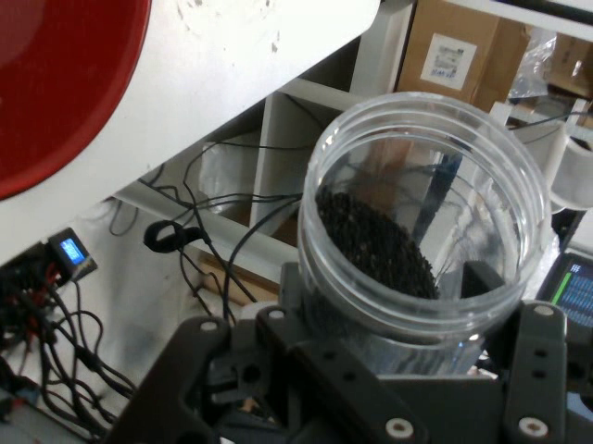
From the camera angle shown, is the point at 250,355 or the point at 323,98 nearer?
the point at 250,355

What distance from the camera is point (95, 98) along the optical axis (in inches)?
9.47

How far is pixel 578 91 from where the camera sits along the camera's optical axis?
158.3 cm

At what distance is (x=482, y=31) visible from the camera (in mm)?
1155

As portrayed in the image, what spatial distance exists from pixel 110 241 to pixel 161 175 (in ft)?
0.65

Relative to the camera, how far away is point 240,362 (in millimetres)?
137

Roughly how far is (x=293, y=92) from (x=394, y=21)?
0.802 feet

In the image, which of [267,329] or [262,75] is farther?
[262,75]

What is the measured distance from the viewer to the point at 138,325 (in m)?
1.61

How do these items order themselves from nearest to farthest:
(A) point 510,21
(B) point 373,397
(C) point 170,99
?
(B) point 373,397
(C) point 170,99
(A) point 510,21

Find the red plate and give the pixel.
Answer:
(56, 82)

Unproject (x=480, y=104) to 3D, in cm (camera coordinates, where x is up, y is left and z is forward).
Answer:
(25.8, -40.1, 123.9)

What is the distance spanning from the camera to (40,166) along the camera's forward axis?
222mm

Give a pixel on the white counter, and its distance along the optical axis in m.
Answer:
(241, 55), 0.447 m

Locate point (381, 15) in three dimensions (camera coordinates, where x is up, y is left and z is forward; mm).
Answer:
(399, -161, 1089)

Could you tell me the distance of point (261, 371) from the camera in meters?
0.14

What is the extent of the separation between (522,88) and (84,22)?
1245 mm

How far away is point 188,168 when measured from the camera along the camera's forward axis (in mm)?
1447

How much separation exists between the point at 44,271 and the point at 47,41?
1.704 ft
